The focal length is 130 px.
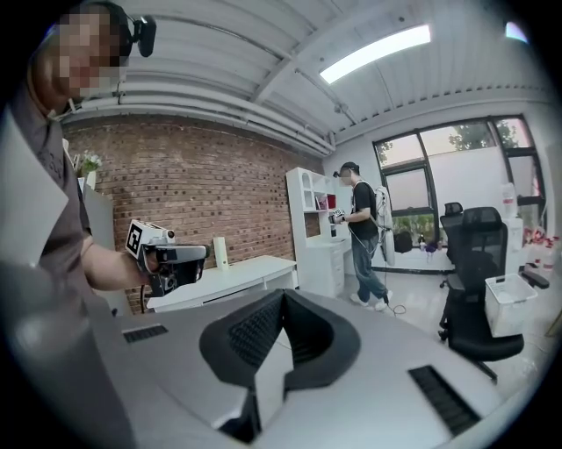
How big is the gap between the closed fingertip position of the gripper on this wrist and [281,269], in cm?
111.8

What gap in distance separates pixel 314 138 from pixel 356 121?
107.3 centimetres

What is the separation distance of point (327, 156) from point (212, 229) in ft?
9.33

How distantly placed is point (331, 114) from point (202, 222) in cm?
268.3

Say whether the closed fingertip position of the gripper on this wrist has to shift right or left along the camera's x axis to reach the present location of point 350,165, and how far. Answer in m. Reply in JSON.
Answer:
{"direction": "right", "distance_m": 0.763}

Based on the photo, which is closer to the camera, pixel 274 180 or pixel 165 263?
pixel 165 263

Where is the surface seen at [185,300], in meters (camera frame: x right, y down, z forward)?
(-0.617, 0.470, 0.649)

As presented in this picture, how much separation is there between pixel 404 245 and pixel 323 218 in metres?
1.60

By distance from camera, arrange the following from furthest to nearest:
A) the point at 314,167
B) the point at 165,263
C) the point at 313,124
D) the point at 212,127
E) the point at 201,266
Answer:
the point at 314,167 → the point at 313,124 → the point at 212,127 → the point at 201,266 → the point at 165,263

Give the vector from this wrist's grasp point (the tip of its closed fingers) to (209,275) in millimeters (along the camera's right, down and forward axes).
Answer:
(-682, 411, 972)

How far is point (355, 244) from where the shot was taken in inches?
51.01

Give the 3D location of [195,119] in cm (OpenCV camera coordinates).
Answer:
(-110.7, -131.7, 119.8)

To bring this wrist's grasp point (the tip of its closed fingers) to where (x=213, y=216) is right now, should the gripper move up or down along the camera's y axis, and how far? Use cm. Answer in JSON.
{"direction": "up", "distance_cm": 15.6}

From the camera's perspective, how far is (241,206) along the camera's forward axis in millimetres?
1592

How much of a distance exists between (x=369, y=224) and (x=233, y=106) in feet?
6.88

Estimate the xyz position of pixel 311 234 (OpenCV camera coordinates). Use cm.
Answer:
(48.4, 16.6, 235.1)

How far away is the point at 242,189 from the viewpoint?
1.61 m

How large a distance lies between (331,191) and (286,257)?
1544 millimetres

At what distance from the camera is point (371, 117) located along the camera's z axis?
6.119ft

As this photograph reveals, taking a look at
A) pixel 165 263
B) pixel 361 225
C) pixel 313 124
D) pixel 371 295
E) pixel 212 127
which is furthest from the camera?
pixel 313 124

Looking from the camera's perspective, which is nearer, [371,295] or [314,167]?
[371,295]

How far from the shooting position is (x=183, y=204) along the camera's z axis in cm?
116.5

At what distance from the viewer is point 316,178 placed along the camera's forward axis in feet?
7.22

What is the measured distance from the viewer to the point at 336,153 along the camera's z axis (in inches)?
104.38

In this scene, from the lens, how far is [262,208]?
70.88 inches

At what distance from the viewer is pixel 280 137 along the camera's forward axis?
6.395 ft

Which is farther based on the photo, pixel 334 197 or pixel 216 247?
pixel 334 197
